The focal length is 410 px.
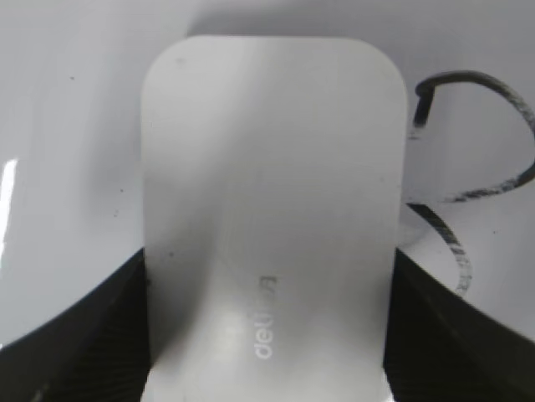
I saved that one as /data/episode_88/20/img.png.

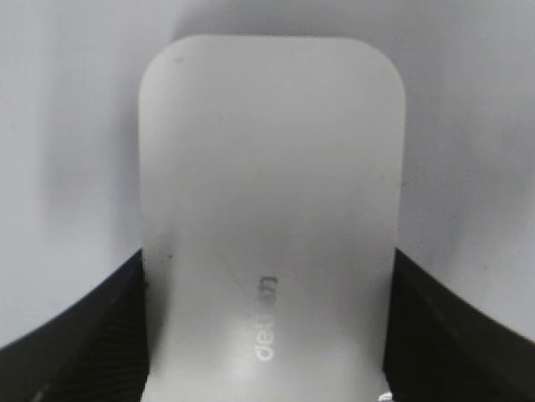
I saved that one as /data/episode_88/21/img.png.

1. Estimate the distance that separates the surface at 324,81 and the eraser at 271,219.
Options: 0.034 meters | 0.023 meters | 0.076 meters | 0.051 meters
0.034 meters
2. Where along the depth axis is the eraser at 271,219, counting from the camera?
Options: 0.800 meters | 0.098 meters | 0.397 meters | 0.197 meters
0.098 meters
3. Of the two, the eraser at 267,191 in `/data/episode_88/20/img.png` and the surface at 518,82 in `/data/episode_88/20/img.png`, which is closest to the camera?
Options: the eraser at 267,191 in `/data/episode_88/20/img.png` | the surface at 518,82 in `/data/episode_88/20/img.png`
the eraser at 267,191 in `/data/episode_88/20/img.png`
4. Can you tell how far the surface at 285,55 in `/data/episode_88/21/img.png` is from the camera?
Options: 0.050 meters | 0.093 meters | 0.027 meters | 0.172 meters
0.093 meters
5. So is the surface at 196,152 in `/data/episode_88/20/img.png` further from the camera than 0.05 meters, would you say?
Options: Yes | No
Yes
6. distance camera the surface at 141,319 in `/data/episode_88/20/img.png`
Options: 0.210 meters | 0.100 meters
0.100 meters
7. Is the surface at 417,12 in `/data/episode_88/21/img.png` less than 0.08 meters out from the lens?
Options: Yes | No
No
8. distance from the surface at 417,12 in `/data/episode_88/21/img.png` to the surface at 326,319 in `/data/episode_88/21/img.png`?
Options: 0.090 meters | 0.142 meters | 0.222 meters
0.090 meters
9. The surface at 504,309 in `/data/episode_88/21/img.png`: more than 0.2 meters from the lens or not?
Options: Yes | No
No
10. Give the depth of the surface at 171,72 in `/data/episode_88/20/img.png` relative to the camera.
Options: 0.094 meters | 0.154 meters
0.094 meters
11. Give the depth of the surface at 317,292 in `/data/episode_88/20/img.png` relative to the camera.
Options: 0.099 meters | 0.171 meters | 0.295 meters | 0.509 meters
0.099 meters
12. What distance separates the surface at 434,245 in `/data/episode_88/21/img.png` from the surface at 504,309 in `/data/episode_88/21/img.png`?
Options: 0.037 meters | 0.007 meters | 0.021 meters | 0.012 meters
0.037 meters
